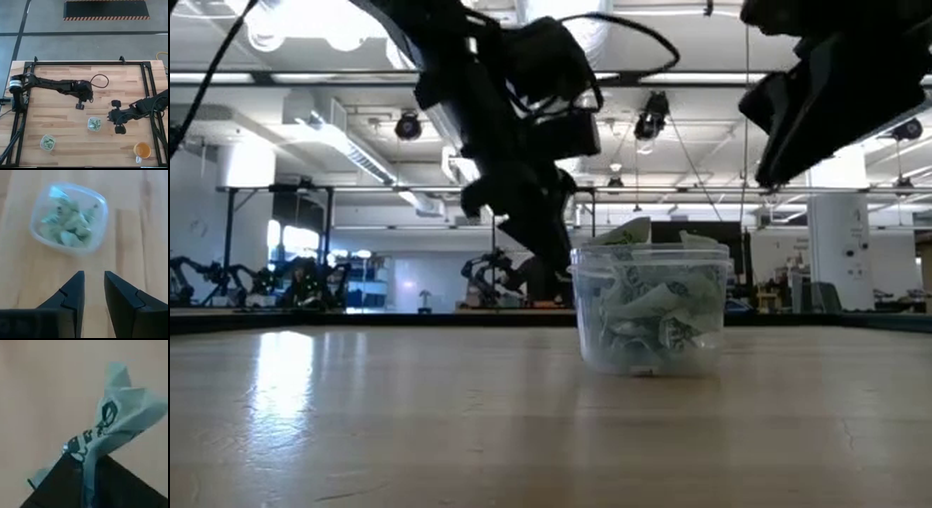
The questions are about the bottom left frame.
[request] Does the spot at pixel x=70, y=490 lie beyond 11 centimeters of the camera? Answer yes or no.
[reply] no
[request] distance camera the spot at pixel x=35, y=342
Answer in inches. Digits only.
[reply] 7.1
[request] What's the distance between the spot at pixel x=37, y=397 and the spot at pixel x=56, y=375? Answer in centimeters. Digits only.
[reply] 1.4
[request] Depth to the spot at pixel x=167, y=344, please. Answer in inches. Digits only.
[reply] 6.8
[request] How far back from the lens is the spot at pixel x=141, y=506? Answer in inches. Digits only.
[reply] 2.9
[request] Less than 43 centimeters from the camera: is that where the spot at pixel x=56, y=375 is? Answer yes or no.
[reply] yes
